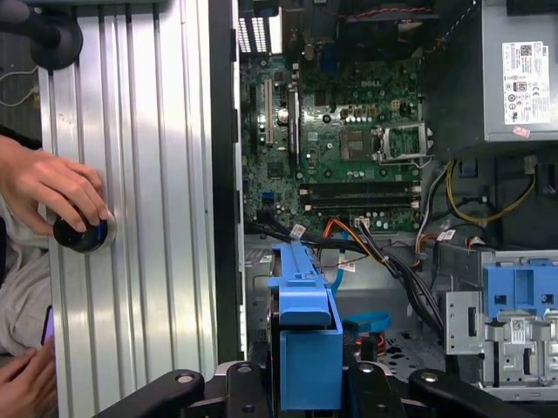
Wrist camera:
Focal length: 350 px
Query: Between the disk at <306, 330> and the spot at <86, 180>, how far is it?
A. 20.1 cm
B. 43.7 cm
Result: B. 43.7 cm
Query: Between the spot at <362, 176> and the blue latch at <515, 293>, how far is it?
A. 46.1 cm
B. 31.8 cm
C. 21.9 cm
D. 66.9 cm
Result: C. 21.9 cm
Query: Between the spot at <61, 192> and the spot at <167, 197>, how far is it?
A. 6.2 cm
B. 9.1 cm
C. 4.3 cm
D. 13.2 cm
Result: D. 13.2 cm
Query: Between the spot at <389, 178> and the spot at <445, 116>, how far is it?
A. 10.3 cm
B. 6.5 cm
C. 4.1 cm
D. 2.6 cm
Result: A. 10.3 cm
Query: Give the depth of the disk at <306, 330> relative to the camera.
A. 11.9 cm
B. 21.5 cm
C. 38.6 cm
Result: A. 11.9 cm
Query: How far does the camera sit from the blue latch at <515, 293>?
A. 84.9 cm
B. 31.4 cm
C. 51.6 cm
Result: B. 31.4 cm
